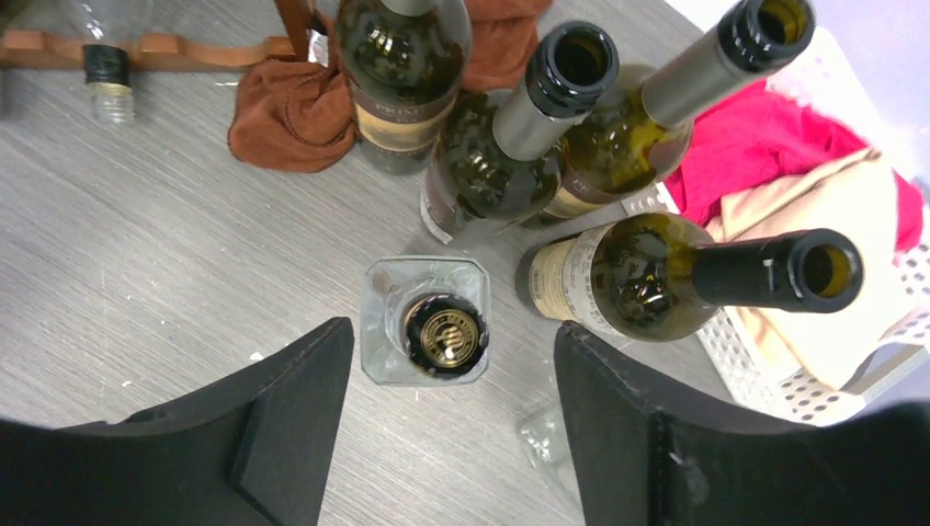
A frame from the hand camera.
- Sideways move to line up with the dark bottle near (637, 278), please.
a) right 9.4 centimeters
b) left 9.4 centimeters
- a) right 9.4 centimeters
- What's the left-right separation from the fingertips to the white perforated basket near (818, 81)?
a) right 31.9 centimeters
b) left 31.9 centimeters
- a) right 31.9 centimeters
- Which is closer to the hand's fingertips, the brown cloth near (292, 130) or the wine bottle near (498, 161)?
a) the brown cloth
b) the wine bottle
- b) the wine bottle
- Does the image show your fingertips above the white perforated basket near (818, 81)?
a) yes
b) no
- b) no
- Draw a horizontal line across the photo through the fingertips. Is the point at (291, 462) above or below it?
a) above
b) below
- b) below
